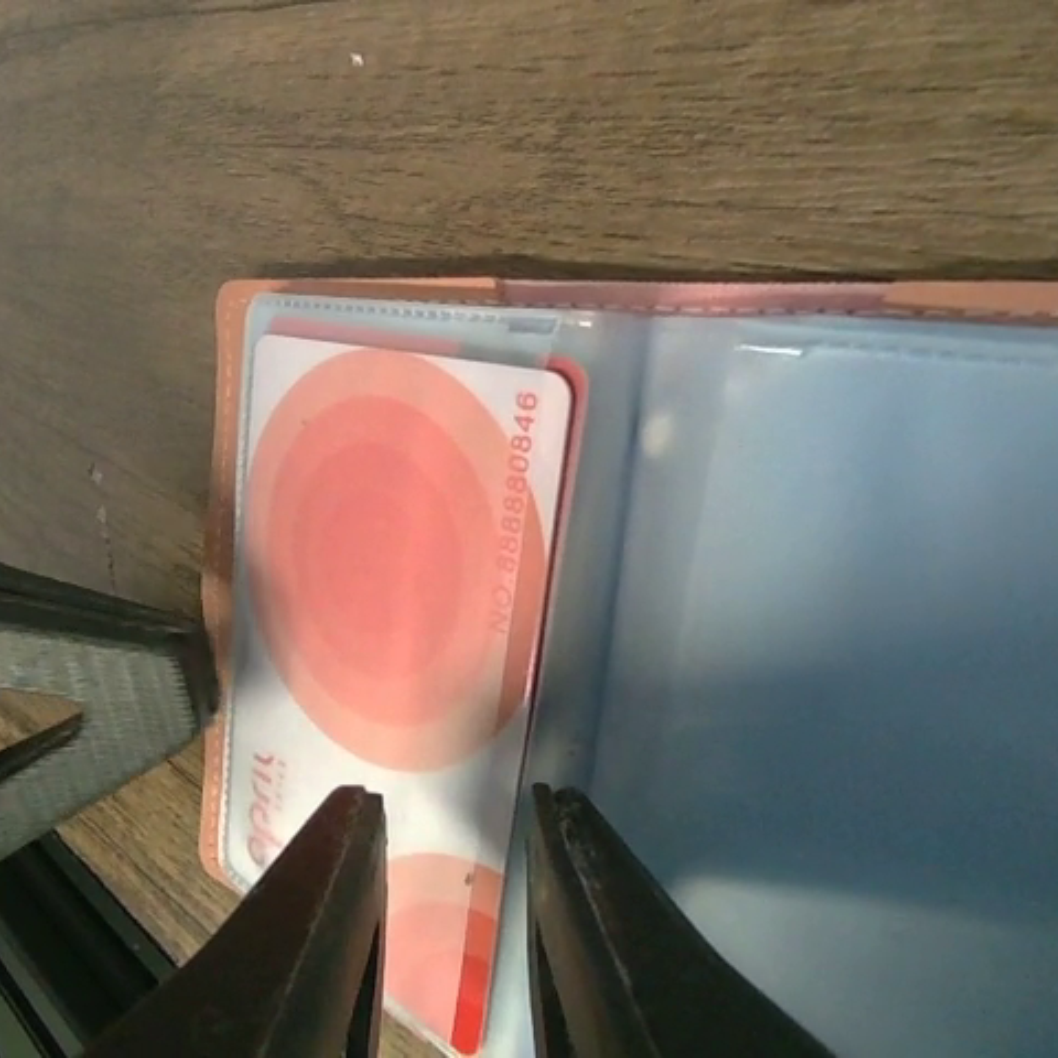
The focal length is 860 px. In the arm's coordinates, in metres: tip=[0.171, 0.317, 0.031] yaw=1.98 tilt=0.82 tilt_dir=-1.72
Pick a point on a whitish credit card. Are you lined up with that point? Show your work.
Whitish credit card: at (393, 596)
Spot straight below the gripper: (488, 825)
Error right in the picture ≈ -0.013 m
Error up in the picture ≈ 0.026 m
Picture right, in the arm's axes = (cos(yaw), sin(yaw)) = (cos(1.98), sin(1.98)) = (-0.398, 0.917)
Picture up, in the arm's axes = (-sin(yaw), cos(yaw)) = (-0.917, -0.398)
Move = error right · picture right + error up · picture up = -0.013 · (-0.398, 0.917) + 0.026 · (-0.917, -0.398) = (-0.019, -0.022) m
Target = tip + move = (0.171, 0.317) + (-0.019, -0.022) = (0.152, 0.295) m
Length of the move = √((-0.019)² + (-0.022)²) = 0.029 m
Lined up (within 0.02 m)? 0.029 ≥ 0.02, so no
